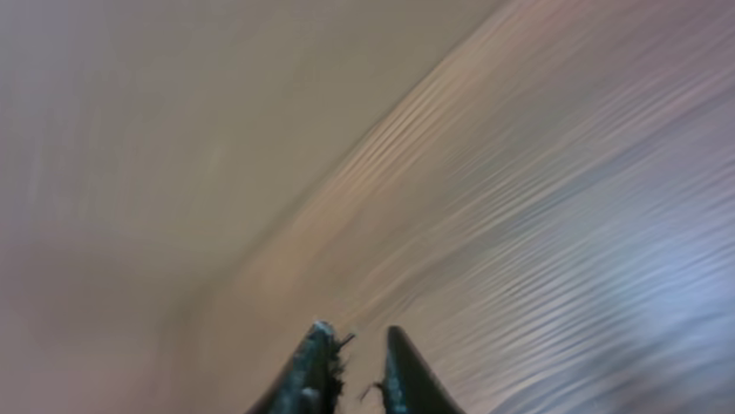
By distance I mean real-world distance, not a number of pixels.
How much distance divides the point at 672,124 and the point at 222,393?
463 millimetres

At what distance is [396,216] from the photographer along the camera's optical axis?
32.5 cm

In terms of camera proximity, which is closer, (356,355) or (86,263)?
(356,355)

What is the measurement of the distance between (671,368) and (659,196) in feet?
0.286

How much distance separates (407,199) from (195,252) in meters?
0.283

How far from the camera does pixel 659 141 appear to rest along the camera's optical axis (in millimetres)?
212

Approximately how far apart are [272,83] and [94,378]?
24.59 inches

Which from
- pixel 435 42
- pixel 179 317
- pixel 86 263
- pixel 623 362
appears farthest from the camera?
pixel 179 317

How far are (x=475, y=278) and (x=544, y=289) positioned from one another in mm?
45

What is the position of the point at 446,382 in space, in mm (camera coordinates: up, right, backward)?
(-117, 52, -253)

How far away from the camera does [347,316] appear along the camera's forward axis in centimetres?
32.8

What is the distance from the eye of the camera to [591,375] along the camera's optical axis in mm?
201

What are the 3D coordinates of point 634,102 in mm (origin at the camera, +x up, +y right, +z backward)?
(63, 160, -226)

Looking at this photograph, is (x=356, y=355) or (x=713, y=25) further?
(x=356, y=355)

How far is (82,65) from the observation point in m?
0.263

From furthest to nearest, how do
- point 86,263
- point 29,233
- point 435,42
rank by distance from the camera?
point 86,263
point 29,233
point 435,42

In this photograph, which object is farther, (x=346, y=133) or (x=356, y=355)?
(x=346, y=133)

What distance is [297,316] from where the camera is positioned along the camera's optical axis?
37.2 centimetres

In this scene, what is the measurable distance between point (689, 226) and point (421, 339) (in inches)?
6.77

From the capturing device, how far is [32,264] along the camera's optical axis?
39.9 cm

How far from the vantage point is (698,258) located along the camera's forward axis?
187 mm

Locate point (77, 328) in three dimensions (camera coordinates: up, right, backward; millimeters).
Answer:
(-166, -395, -511)

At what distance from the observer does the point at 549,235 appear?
23.7 cm
